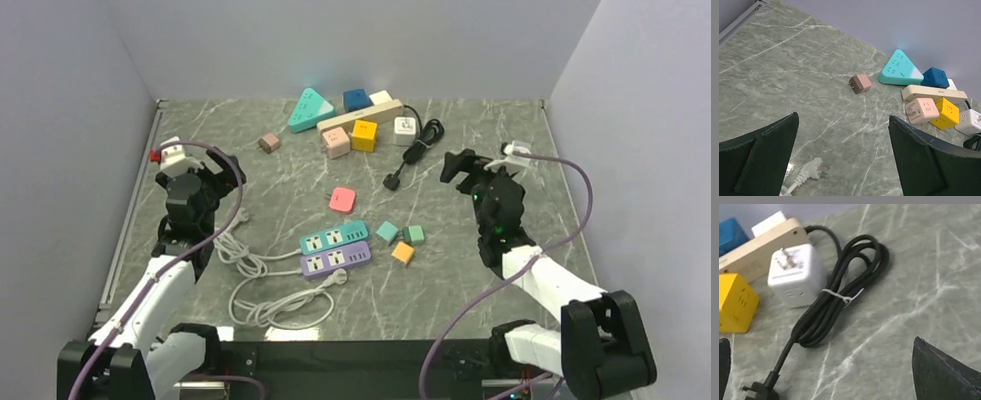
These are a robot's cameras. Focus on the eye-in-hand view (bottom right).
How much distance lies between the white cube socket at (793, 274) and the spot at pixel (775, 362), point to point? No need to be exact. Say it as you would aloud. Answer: Four inches.
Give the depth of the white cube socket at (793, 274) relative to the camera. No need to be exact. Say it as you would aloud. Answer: Fifteen inches.
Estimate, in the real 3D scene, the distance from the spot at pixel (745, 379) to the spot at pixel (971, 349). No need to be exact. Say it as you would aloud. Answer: Ten inches.
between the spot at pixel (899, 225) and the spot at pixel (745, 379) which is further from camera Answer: The spot at pixel (899, 225).
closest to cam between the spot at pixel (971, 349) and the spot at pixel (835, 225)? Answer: The spot at pixel (971, 349).
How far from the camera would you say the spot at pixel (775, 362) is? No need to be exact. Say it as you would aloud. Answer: Fifteen inches.
